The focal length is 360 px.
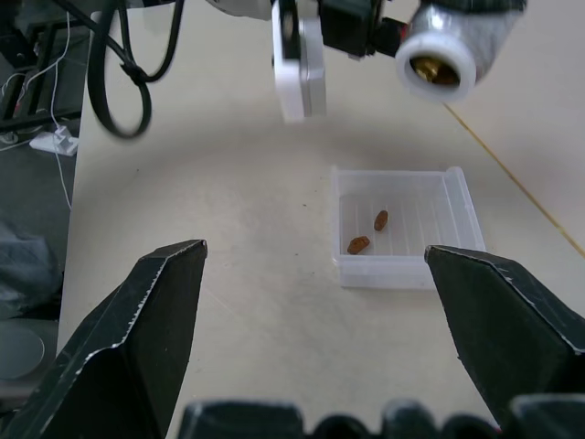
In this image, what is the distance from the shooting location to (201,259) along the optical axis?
98 millimetres

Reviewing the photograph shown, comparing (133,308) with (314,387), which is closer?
(133,308)

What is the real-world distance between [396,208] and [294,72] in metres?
0.17

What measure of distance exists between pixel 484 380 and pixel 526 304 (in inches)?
0.88

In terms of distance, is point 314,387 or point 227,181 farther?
point 227,181

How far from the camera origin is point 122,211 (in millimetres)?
326

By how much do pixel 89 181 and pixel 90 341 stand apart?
33.7 centimetres

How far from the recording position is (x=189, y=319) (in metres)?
0.09

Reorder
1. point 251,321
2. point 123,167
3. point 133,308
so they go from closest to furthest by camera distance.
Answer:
point 133,308
point 251,321
point 123,167

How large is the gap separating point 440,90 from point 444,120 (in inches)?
7.78

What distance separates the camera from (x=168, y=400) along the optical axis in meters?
0.07

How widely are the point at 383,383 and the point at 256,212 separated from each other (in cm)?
16.8

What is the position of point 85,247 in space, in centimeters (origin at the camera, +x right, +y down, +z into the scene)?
(-17.2, 2.4, 30.4)

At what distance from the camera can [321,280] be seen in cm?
27.6

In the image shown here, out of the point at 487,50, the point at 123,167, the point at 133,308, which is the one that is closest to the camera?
the point at 133,308

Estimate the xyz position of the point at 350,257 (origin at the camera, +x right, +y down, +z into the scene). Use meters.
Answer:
(0.044, 0.027, 0.257)

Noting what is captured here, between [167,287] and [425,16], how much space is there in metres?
0.19

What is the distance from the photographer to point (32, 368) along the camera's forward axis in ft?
1.25

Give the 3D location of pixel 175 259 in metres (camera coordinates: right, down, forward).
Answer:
(-0.025, 0.009, 0.078)

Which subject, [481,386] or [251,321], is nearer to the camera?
[481,386]

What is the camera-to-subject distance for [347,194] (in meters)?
0.32

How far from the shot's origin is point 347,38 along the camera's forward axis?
0.712 feet

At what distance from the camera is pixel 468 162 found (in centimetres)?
33.6
